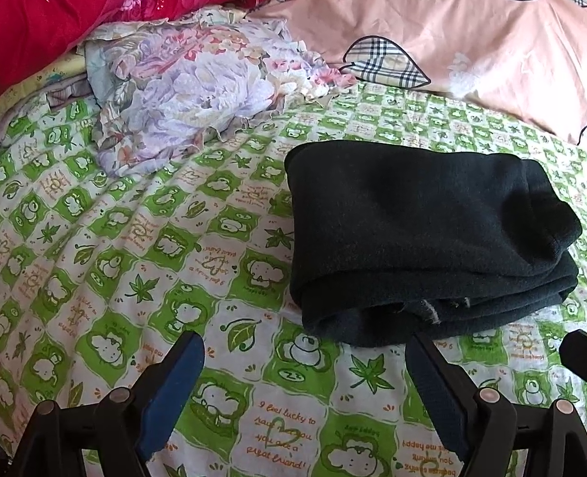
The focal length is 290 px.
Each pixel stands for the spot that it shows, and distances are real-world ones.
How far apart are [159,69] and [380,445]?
1.442 feet

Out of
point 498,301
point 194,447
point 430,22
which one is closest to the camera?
point 194,447

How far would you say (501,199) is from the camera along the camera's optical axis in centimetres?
18.5

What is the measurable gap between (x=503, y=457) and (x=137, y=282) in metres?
0.22

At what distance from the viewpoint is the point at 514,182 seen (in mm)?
186

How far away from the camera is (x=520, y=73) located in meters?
0.38

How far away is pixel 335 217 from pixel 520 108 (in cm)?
55.7

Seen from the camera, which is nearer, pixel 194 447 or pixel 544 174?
pixel 194 447

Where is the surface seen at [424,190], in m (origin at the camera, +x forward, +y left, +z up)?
(0.187, -0.090, 0.034)

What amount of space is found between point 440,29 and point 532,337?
0.56m

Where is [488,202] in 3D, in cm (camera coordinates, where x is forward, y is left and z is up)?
(18.3, -14.4, 2.9)

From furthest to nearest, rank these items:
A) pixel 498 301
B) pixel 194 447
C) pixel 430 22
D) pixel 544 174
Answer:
pixel 430 22 → pixel 544 174 → pixel 498 301 → pixel 194 447

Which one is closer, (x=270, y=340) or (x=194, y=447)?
(x=194, y=447)

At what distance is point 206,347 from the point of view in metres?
0.16

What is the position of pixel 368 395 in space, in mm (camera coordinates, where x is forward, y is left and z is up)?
(138, -40, -84)

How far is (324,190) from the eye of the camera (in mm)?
180

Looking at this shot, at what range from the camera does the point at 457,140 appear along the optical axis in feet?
1.26

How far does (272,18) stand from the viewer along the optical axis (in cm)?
50.6

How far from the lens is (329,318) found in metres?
0.15

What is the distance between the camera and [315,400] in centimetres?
13.7

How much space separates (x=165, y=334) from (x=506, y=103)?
647 millimetres

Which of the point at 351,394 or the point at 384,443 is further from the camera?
the point at 351,394

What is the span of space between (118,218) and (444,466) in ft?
1.02
